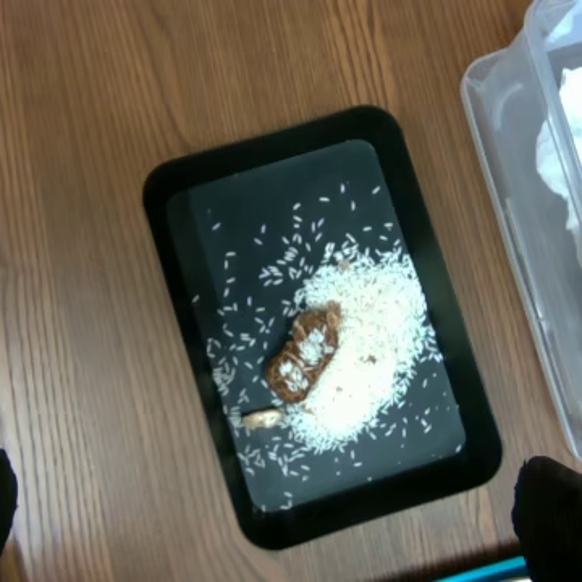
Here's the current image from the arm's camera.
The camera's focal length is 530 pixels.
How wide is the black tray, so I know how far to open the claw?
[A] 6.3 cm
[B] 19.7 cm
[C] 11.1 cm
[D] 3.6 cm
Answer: B
